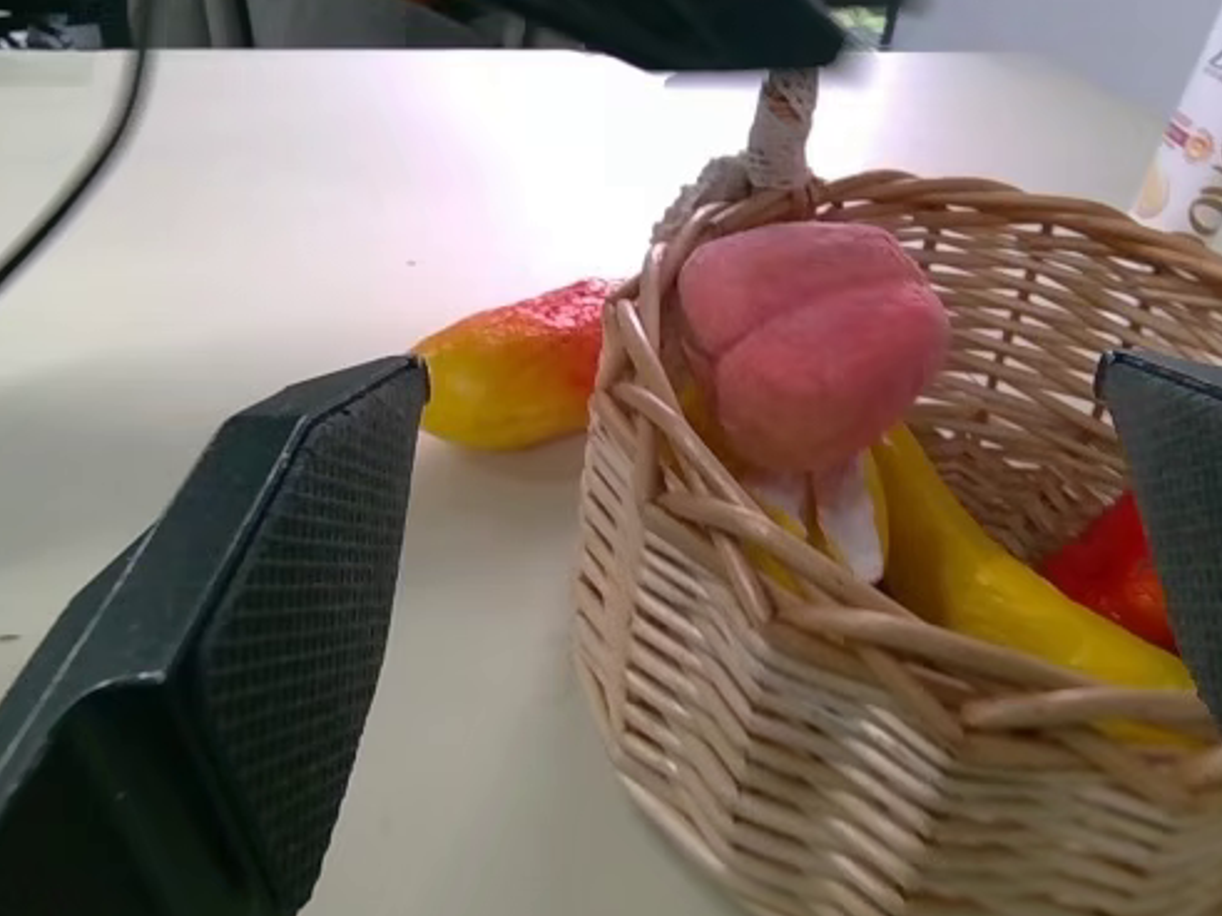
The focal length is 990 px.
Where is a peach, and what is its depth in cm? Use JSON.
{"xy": [807, 342], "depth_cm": 23.3}
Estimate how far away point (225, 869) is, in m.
0.062
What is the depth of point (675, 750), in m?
0.208
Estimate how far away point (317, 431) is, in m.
0.074
